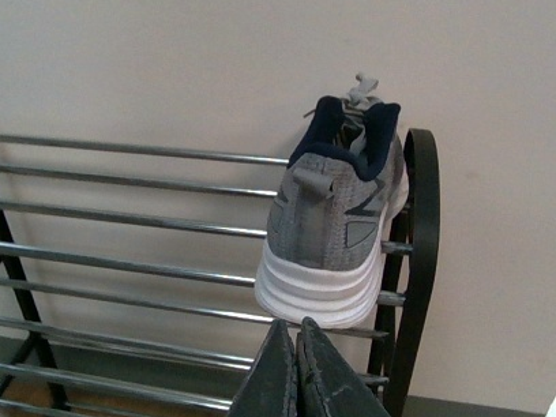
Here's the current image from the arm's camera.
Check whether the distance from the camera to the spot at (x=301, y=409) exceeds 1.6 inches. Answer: Yes.
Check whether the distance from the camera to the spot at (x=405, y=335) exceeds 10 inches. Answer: Yes.
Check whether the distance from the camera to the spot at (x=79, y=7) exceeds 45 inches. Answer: No.
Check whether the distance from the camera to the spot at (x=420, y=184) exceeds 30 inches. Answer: No.
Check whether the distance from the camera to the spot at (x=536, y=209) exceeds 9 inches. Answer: Yes.
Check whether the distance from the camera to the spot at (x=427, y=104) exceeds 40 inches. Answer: No.
